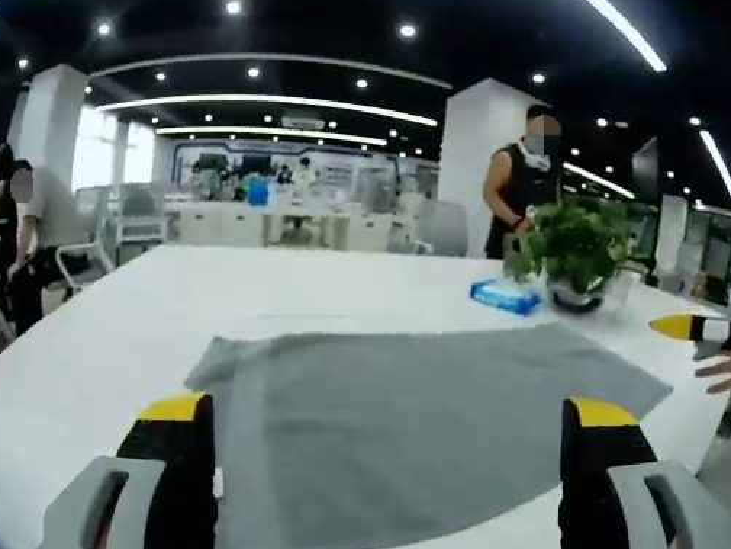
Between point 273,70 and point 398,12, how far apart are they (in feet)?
6.374

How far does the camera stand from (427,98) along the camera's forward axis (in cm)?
407.7

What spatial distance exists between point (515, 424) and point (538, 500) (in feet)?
0.369

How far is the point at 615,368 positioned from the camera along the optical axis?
1.322 feet

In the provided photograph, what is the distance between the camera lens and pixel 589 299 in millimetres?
645

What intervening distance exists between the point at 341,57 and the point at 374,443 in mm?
3873

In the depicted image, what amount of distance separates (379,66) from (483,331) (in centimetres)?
372.3

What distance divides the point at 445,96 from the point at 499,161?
3.123 meters

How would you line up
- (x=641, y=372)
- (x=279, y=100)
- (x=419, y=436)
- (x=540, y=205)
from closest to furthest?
(x=419, y=436) < (x=641, y=372) < (x=540, y=205) < (x=279, y=100)

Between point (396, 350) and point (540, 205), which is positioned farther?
point (540, 205)

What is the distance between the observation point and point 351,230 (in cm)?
268.0

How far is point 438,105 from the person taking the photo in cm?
428.6

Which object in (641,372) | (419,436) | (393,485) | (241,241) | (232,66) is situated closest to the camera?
(393,485)

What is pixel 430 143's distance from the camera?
5.299 meters

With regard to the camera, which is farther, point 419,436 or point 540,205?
point 540,205

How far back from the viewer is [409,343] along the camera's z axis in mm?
483

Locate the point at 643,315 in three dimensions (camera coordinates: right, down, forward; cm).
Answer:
(89.6, 13.6, 68.8)

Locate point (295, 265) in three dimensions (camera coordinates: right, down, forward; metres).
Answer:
(-0.207, -0.028, 0.890)

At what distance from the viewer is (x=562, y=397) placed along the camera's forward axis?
0.336m

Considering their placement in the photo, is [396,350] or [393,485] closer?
[393,485]

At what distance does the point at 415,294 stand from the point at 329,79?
4.028 m

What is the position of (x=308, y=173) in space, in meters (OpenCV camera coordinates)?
(-1.004, -1.736, 5.074)

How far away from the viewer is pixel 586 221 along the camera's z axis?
0.615 meters
